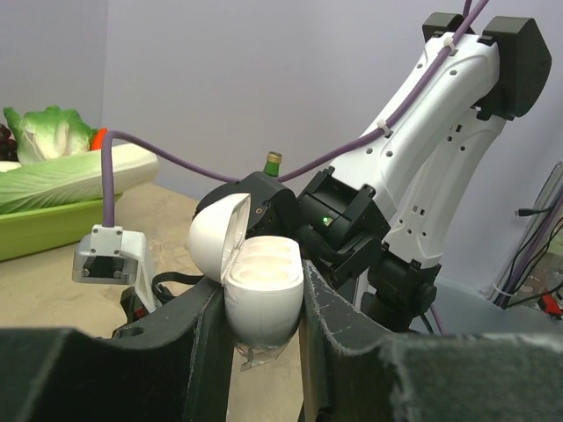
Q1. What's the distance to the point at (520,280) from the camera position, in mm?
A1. 691

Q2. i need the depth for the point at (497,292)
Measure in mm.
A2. 711

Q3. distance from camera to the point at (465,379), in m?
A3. 0.034

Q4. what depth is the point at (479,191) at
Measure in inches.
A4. 27.0

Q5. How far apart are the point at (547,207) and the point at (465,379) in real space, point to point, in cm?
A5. 76.8

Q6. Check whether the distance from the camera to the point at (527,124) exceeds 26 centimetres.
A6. Yes

